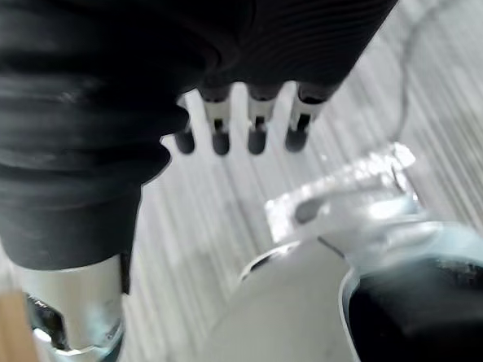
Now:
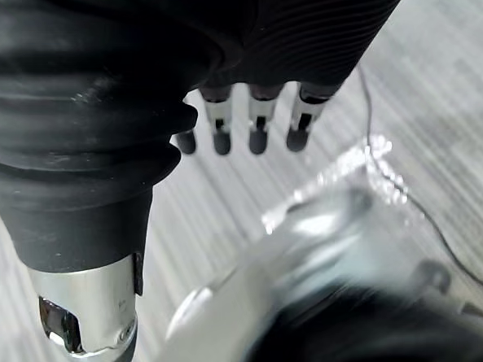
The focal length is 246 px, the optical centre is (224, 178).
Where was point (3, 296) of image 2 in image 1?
hidden
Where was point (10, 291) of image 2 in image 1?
hidden
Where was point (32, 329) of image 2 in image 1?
hidden
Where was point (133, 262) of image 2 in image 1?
on the gripper
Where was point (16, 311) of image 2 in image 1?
hidden
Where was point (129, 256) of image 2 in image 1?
on the gripper
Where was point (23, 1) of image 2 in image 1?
on the gripper
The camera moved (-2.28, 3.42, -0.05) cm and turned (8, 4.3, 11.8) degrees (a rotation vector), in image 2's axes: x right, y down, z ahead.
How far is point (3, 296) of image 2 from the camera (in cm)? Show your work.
In image 1: hidden, so can't triangulate
Depth ≈ 90.7 cm
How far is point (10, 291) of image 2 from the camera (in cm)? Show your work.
In image 1: hidden, so can't triangulate
Depth ≈ 89.6 cm
